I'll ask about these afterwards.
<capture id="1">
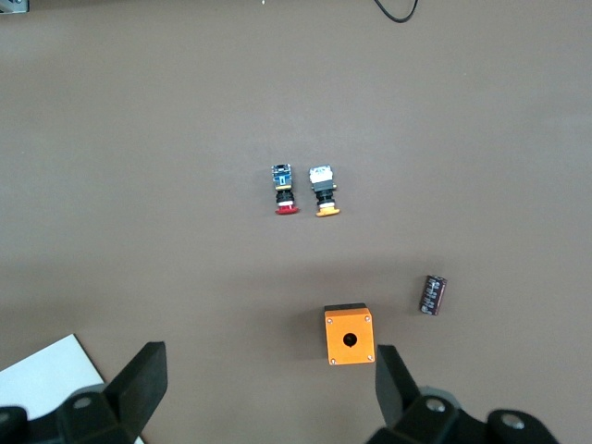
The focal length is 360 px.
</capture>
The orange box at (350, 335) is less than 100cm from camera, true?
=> Yes
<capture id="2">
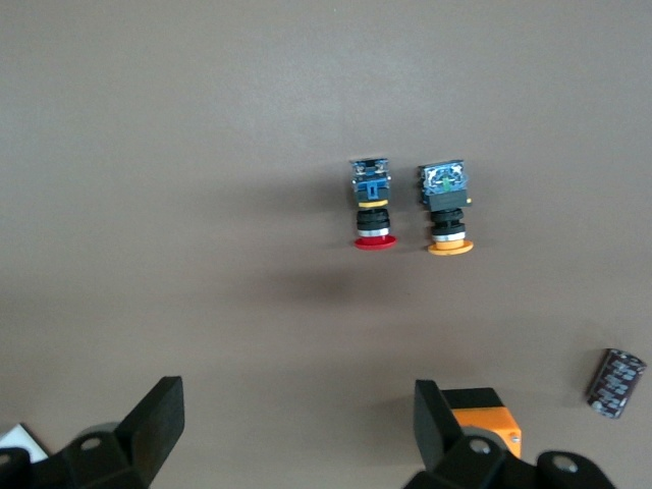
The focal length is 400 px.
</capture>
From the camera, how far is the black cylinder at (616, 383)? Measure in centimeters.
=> Maybe 37.8cm.
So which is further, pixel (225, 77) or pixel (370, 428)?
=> Pixel (370, 428) sits farther back.
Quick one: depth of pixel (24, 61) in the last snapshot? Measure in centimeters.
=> Pixel (24, 61) in the last snapshot sits about 34.0cm away.
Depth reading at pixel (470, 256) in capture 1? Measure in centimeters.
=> Maybe 60.2cm.
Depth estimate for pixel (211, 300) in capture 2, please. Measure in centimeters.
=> The camera is 39.4cm from pixel (211, 300) in capture 2.
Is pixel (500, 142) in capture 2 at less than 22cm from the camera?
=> No
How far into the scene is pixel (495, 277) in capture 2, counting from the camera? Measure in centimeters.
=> It's roughly 37.8cm from the lens.
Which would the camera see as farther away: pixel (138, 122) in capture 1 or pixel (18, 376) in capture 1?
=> Pixel (138, 122) in capture 1 is deeper.
